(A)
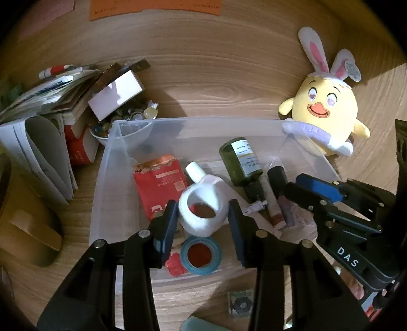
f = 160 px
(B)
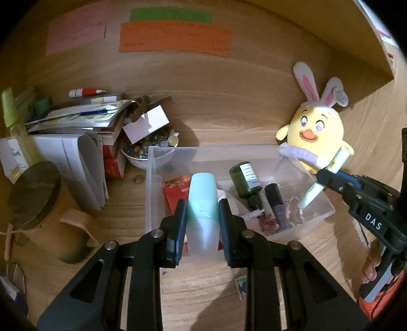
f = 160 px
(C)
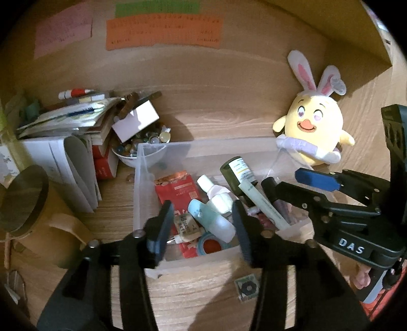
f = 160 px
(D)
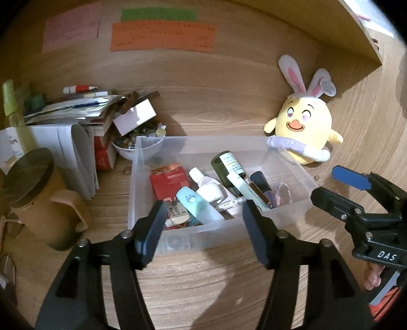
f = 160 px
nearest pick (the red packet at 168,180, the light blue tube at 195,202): The light blue tube
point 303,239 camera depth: 21 centimetres
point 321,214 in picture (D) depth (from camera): 25 centimetres
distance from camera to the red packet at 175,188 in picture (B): 22 centimetres
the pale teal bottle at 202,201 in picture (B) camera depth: 12 centimetres
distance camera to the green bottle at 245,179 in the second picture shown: 24 centimetres
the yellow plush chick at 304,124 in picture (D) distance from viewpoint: 30 centimetres
